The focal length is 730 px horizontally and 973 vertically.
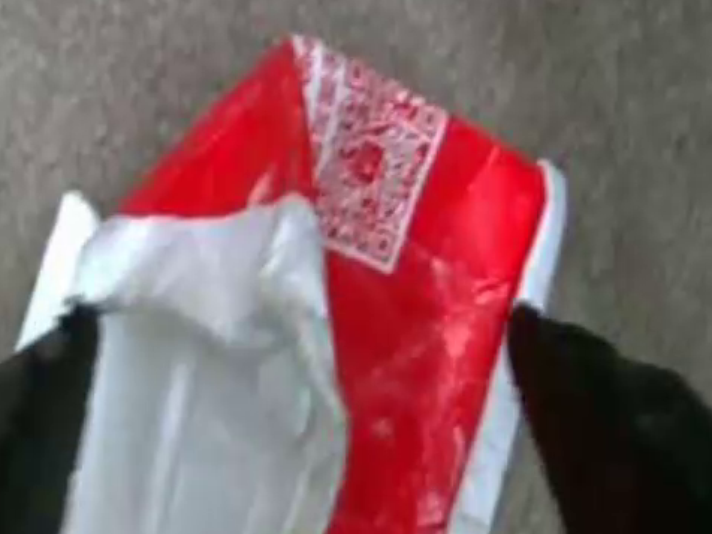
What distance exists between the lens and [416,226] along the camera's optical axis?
14.9 centimetres

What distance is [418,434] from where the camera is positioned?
14.5cm

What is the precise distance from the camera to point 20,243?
0.144 m

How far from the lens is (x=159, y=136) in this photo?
0.153 m

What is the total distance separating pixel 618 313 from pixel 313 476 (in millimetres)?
86

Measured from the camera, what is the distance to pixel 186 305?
126mm

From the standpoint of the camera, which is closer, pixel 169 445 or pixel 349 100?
pixel 169 445

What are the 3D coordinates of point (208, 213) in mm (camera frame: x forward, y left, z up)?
(135, 28, 8)

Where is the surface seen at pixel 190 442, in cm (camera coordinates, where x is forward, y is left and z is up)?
(12.4, 2.9, -2.3)

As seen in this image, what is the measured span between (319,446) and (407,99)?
5.8 centimetres

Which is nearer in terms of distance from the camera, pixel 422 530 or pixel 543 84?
pixel 422 530

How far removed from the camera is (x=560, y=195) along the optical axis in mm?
162

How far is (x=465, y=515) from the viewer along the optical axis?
0.146m

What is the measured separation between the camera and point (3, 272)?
0.470ft

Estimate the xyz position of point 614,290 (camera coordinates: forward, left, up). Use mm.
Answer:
(176, -58, -5)

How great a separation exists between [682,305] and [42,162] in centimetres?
14.6

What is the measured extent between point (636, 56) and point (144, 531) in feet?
0.446

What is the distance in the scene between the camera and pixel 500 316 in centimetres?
15.1

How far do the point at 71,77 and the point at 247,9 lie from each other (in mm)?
39

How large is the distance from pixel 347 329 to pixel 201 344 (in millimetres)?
31
